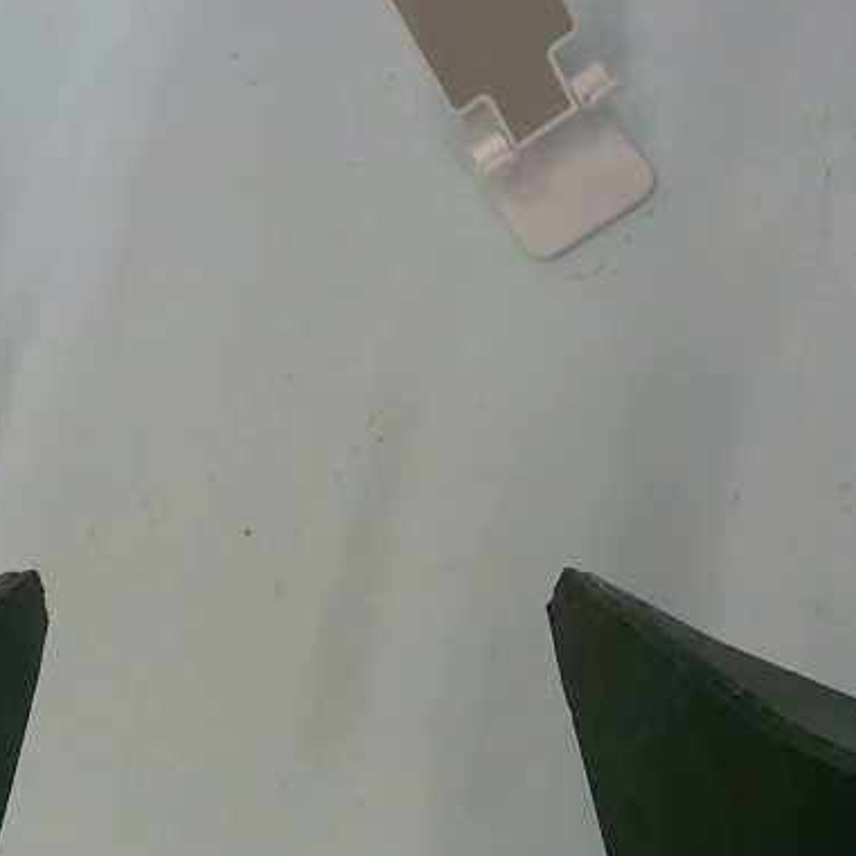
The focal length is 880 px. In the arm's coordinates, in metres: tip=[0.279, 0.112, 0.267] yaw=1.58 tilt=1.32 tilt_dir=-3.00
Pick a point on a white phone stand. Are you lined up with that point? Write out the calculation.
White phone stand: at (485, 10)
Going straight down, the gripper lands at: (586, 743)
Offset right in the picture: about 0.015 m (measured parallel to the ground, though from here the point appears left of the landing spot)
Offset up in the picture: about 0.285 m
Picture right, in the arm's axes = (cos(yaw), sin(yaw)) = (cos(1.58), sin(1.58)) = (-0.009, 1.000)
Picture up, in the arm's axes = (-sin(yaw), cos(yaw)) = (-1.000, -0.009)
Move = offset right * picture right + offset up * picture up = 0.015 * (-0.009, 1.000) + 0.285 * (-1.000, -0.009) = (-0.285, 0.012) m
New position = tip + move = (0.279, 0.112) + (-0.285, 0.012) = (-0.006, 0.124) m
Length of the move = sqrt((-0.285)^2 + 0.012^2) = 0.285 m
Lined up (within 0.02 m)? 0.285 >= 0.02, so no
